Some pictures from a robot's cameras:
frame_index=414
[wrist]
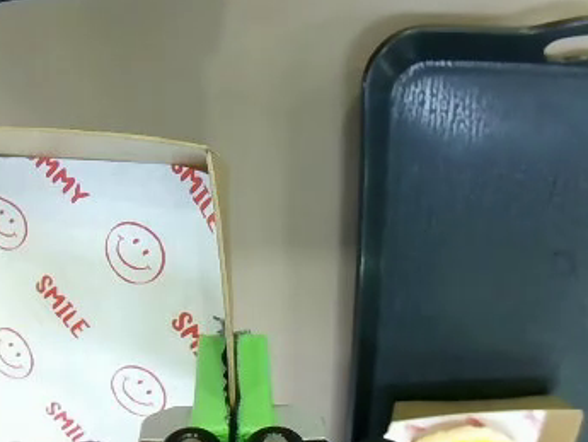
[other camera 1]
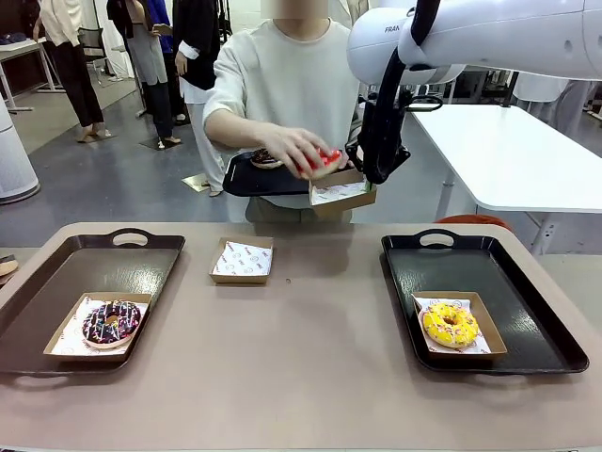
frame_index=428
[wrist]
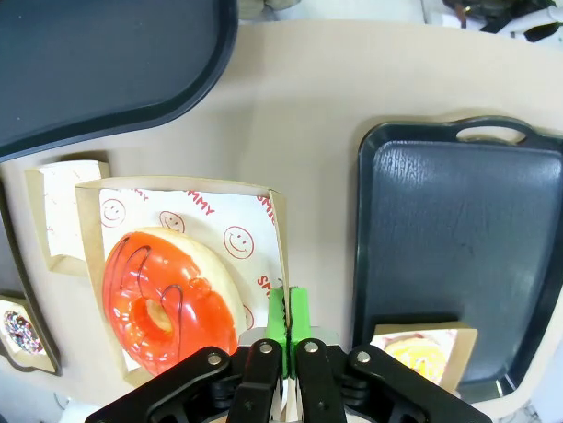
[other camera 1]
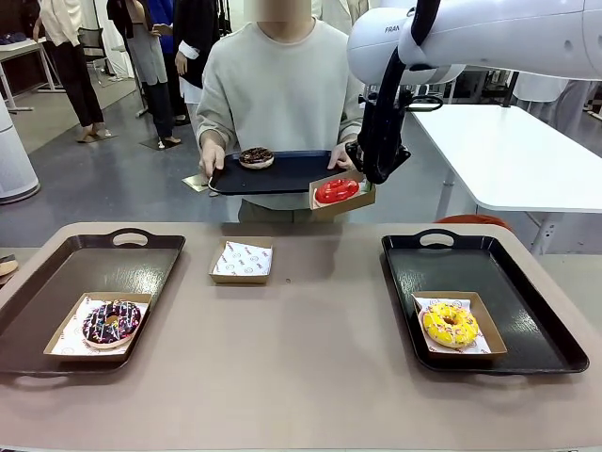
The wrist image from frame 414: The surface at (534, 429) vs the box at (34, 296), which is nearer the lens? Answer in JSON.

{"value": "box at (34, 296)"}

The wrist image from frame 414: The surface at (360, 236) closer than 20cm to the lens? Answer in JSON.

{"value": false}

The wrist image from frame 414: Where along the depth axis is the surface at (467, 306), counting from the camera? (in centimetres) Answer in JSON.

{"value_cm": 36.5}

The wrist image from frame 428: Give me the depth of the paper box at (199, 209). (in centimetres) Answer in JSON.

{"value_cm": 15.5}

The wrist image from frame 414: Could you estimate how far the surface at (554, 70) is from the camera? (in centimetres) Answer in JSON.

{"value_cm": 31.6}

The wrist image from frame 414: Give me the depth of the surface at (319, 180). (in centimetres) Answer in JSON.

{"value_cm": 33.8}

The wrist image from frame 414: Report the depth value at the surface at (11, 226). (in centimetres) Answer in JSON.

{"value_cm": 15.6}

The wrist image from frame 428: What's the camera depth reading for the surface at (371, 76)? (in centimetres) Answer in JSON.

{"value_cm": 29.1}

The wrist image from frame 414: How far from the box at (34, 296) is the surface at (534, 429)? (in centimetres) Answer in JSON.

{"value_cm": 32.7}

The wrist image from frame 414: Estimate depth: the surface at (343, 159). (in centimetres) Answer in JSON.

{"value_cm": 33.4}

